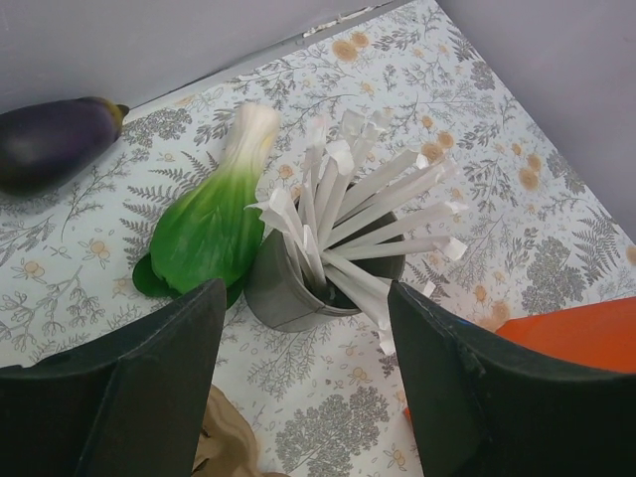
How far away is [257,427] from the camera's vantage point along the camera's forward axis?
0.38 meters

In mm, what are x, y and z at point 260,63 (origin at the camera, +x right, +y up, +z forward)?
(-67, 242, 525)

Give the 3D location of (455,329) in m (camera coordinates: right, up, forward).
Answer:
(0.036, -0.021, 0.095)

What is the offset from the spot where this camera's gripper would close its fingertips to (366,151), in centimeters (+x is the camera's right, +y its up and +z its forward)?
(4.3, 8.5, 14.1)

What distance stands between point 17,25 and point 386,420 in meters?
0.49

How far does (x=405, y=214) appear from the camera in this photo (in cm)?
52.2

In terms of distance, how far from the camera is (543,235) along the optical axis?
597 millimetres

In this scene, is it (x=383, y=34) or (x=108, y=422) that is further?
(x=383, y=34)

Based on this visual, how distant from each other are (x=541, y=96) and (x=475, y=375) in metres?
0.77

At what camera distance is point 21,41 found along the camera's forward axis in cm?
30.4

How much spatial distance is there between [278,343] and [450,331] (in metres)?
0.34

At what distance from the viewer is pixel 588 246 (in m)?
0.62

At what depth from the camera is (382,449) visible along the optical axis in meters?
0.41

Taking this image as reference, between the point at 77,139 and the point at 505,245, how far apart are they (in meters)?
0.55

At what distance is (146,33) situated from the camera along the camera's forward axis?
380mm

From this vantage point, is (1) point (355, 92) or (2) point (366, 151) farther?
(1) point (355, 92)

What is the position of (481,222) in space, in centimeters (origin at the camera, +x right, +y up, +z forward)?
(24.8, 2.9, 56.3)

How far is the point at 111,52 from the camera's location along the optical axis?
370 millimetres

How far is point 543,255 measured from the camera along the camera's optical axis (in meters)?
0.58

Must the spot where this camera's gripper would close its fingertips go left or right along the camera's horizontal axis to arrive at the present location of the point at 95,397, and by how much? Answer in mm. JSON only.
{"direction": "left", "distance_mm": 32}

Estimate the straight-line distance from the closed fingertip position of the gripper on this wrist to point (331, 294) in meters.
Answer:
0.17

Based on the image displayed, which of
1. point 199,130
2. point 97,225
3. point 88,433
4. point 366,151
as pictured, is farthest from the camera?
point 199,130

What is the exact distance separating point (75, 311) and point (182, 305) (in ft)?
1.02

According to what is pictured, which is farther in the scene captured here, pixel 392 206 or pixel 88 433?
pixel 392 206

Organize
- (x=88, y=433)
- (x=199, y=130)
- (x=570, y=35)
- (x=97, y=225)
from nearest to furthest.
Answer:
1. (x=88, y=433)
2. (x=97, y=225)
3. (x=199, y=130)
4. (x=570, y=35)

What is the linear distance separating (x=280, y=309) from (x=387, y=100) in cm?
38.1

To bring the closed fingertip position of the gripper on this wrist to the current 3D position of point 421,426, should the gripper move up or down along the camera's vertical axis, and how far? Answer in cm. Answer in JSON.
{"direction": "down", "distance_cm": 3.3}
